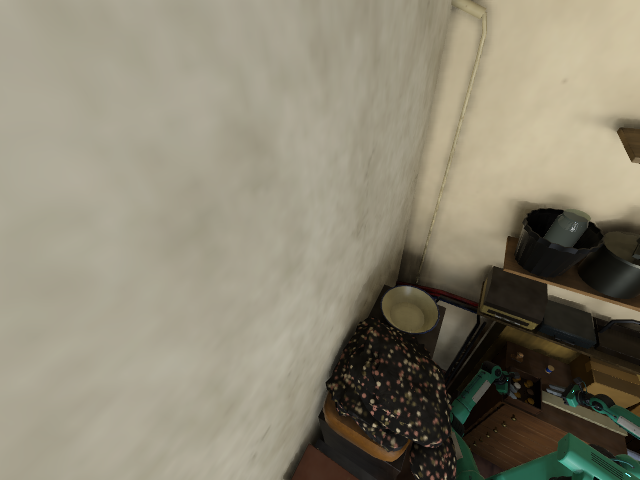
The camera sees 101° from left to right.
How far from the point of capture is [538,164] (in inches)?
47.64

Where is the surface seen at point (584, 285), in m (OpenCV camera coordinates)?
(1.205, 0.207, 1.213)

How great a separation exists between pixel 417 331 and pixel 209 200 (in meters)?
1.315

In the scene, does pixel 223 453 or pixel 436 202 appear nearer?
pixel 223 453

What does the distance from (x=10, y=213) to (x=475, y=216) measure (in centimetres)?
172.5

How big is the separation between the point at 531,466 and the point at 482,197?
1148mm

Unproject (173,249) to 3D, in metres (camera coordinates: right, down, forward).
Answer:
(-0.161, 0.010, 0.293)

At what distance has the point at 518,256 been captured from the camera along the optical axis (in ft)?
4.338

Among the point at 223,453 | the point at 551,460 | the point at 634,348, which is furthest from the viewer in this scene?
the point at 634,348

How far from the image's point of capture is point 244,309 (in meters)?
0.443

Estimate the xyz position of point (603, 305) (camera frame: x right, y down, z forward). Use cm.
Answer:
(154.7, 35.7, 145.3)

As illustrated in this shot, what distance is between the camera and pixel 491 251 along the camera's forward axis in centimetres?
159.4

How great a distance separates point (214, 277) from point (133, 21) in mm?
268

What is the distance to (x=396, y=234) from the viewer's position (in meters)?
1.498

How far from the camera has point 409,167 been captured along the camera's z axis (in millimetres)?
1256

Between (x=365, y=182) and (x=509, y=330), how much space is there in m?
1.688

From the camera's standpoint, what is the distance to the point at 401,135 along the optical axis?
0.964 m

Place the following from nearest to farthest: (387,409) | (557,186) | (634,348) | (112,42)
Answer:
(112,42), (387,409), (557,186), (634,348)

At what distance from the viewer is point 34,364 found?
0.214m

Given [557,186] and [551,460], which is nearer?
[551,460]

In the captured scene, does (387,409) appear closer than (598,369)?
Yes

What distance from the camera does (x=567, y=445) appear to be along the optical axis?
2.710 feet

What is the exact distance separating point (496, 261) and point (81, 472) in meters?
1.886
